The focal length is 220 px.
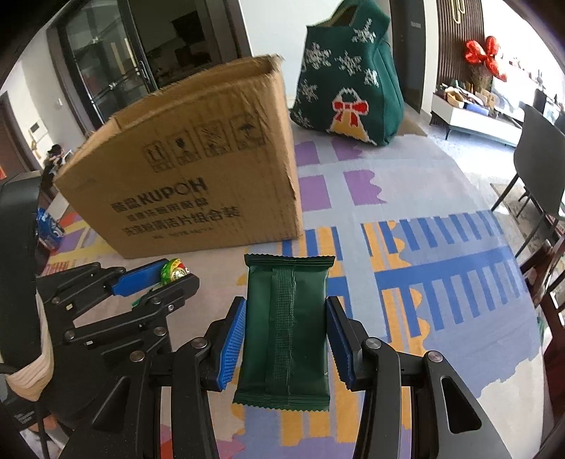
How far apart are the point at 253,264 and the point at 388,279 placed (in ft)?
0.394

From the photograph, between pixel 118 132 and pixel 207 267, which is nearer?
pixel 118 132

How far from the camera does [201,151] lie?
0.398 ft

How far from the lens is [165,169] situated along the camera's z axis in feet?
0.423

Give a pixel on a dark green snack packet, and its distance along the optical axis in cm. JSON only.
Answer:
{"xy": [283, 332], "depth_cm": 10.7}

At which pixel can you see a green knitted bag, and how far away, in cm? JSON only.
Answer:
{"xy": [350, 78], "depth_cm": 21.6}

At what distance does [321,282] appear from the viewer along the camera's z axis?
11.7 cm

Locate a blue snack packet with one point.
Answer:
(48, 230)

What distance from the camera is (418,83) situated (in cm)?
180.0

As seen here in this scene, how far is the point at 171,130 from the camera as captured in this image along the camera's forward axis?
0.345ft

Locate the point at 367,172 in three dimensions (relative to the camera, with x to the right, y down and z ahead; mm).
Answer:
(104, -90, 255)

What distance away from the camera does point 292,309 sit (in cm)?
11.1

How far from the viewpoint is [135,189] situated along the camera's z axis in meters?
0.139

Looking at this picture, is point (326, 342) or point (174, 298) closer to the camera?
point (326, 342)

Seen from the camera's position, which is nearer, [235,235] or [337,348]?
[337,348]

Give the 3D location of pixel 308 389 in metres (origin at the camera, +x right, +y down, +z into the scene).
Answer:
(0.012, 0.077, 0.095)

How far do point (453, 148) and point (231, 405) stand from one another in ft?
7.694

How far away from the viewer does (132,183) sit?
135mm

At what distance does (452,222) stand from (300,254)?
178mm

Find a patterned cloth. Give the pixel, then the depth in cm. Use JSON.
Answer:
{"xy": [424, 247], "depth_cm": 18.2}

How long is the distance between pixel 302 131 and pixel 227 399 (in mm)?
383
